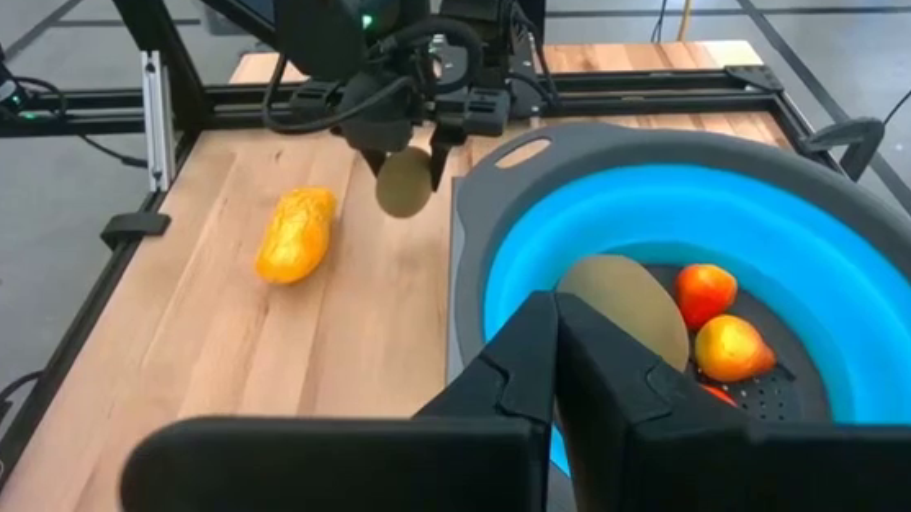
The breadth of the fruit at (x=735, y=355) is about 3.3 cm.
